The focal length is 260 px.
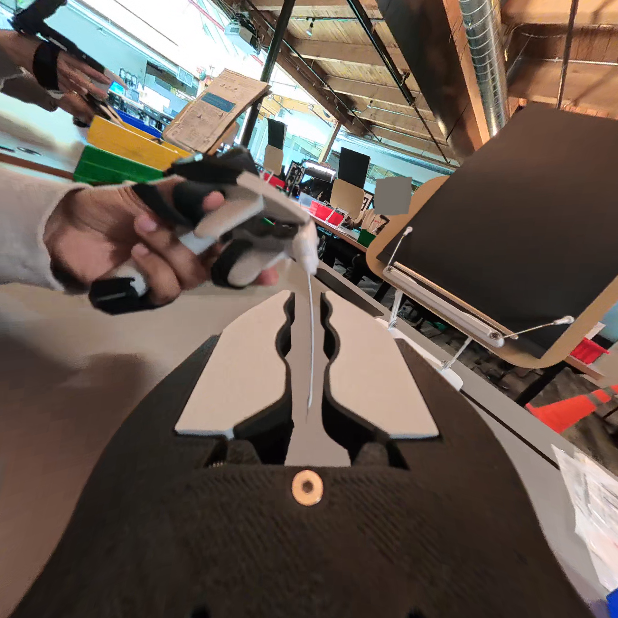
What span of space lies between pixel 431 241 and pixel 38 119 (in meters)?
1.201

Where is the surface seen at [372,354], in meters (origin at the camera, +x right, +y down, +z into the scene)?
(0.022, 0.016, 0.089)

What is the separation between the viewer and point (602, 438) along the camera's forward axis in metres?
2.869

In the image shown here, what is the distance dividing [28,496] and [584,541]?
527 mm

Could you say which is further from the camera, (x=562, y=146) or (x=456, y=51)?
(x=456, y=51)

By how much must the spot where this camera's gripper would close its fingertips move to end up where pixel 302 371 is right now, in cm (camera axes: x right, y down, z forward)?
(-0.8, 8.8, 19.4)

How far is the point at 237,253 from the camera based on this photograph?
20.8 centimetres

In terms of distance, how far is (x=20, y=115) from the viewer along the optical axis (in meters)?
0.750

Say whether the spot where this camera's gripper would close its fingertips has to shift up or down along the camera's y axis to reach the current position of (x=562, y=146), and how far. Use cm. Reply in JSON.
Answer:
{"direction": "up", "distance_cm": 27.4}

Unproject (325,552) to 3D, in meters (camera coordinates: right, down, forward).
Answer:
(0.003, 0.040, 0.043)

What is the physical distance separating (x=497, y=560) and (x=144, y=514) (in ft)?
0.199

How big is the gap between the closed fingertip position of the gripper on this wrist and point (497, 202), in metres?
0.469

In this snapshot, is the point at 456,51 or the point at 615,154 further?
the point at 456,51

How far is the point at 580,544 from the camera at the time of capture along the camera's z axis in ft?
0.969

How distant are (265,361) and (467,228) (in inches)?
19.03

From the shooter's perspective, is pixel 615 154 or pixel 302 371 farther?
pixel 615 154

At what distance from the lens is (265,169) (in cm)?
280.2

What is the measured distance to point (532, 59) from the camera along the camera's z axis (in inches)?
128.00

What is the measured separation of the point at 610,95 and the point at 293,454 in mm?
5037

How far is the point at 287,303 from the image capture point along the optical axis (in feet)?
0.379

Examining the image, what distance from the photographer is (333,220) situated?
7.873 ft

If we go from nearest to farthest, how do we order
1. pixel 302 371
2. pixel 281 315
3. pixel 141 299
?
pixel 281 315, pixel 141 299, pixel 302 371

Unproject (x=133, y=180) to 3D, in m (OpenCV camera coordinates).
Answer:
(-0.332, -0.243, 0.490)

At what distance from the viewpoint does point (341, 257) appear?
225.5 centimetres

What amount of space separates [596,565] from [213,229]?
19.90 inches

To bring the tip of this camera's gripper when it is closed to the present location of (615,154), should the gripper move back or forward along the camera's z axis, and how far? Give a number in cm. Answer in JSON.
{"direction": "forward", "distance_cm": 26.6}

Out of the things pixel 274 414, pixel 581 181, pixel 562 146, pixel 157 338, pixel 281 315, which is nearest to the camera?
pixel 274 414
